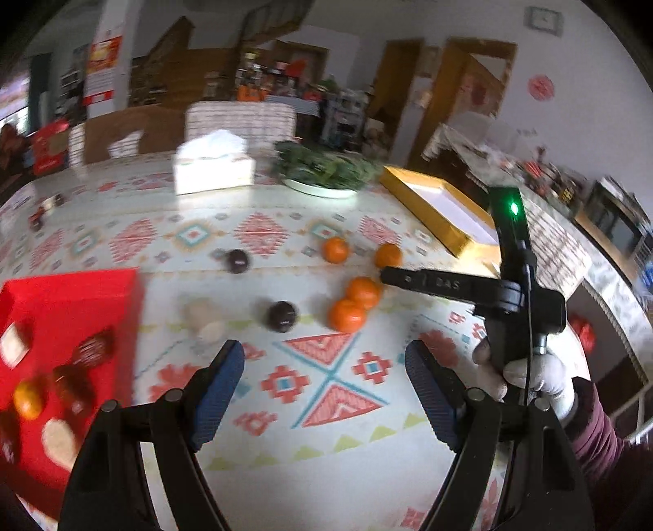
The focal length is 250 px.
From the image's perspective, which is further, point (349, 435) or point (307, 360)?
point (307, 360)

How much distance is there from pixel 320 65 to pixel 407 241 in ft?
15.677

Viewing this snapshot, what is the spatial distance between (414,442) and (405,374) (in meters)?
0.066

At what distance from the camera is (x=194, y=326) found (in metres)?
0.177

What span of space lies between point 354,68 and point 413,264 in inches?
192.16

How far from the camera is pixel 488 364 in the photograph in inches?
6.45

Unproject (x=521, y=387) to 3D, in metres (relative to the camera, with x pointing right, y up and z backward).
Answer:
(0.152, -0.086, -0.136)

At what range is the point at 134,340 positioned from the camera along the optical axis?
0.531ft

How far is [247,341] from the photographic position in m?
0.203

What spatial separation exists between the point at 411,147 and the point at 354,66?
8.182 feet

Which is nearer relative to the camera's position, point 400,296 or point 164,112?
point 400,296

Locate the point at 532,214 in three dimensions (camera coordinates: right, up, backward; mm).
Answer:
(640, 189, -563)

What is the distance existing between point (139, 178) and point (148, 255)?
28.7 centimetres

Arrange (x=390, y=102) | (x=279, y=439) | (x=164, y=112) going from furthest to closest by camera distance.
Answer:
(x=390, y=102), (x=164, y=112), (x=279, y=439)

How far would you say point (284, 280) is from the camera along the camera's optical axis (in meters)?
0.268

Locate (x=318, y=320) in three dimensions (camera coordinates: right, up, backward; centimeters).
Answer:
(-0.6, -4.2, -23.9)

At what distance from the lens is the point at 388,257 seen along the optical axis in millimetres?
302

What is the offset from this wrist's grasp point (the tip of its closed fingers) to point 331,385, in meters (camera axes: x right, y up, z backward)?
(0.005, -0.054, -0.060)

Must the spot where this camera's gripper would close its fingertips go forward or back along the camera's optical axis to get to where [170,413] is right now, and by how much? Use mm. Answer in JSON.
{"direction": "back", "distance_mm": 70}

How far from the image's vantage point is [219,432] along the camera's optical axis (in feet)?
0.461

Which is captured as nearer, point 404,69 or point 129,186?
point 129,186

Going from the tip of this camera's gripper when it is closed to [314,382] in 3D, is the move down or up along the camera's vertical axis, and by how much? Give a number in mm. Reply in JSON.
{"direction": "down", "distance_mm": 51}

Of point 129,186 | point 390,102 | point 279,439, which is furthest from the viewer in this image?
point 390,102

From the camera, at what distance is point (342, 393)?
186mm

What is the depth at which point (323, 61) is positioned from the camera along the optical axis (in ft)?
10.867

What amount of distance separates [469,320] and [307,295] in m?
0.208

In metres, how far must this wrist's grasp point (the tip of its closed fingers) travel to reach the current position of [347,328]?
0.093
